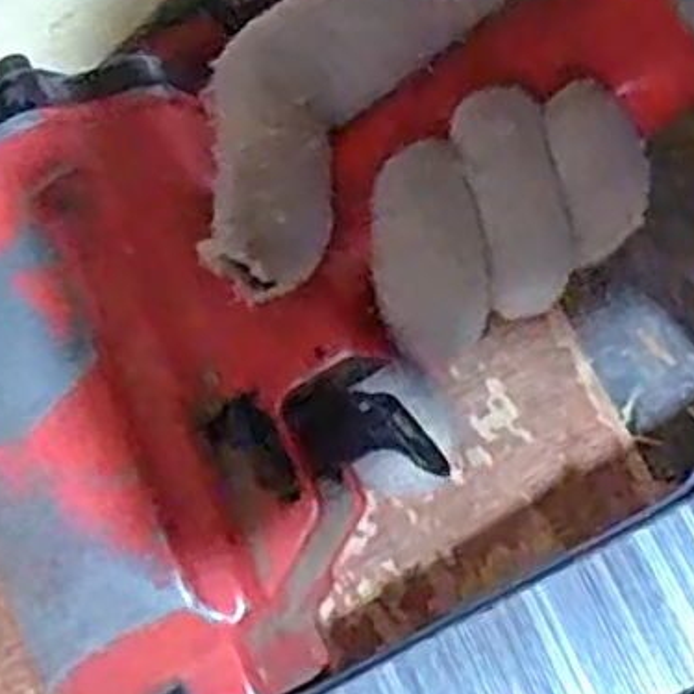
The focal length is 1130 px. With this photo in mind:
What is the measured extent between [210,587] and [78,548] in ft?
0.11

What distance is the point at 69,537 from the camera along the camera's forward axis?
0.27 m

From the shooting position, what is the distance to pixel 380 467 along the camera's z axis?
0.27 m

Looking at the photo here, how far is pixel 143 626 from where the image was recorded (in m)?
0.26

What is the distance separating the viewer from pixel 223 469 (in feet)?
0.88

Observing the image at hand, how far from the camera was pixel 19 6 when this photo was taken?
44.1 cm

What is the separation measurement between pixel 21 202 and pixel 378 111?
0.293 feet

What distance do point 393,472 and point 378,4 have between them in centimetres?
11.3

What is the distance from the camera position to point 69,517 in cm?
27.2

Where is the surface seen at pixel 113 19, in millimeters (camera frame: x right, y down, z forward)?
(-94, -132, 456)

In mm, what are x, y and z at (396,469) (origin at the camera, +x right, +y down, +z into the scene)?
(12, 28, 272)

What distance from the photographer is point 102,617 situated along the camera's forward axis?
0.27 metres

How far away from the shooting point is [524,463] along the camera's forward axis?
1.247ft

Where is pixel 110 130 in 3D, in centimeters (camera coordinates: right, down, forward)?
(-5.9, -5.5, 28.8)

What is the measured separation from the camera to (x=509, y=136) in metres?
0.24
